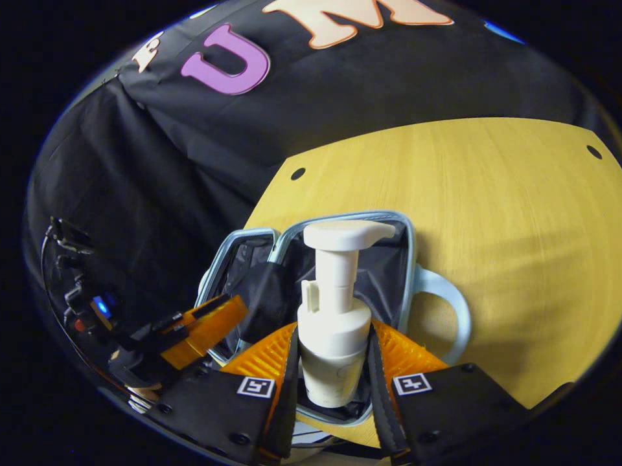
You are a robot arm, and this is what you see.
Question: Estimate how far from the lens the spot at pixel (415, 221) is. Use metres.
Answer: I'd estimate 0.309 m.

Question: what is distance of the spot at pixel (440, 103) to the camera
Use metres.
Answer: Approximately 0.350 m.

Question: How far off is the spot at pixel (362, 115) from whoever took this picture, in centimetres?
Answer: Looks like 48.3 cm.

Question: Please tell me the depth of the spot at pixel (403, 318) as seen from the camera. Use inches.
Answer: It's about 6.8 in away.

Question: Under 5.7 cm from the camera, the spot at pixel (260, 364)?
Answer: No.

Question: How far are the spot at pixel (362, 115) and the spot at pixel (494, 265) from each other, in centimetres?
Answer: I'd say 52.2 cm.

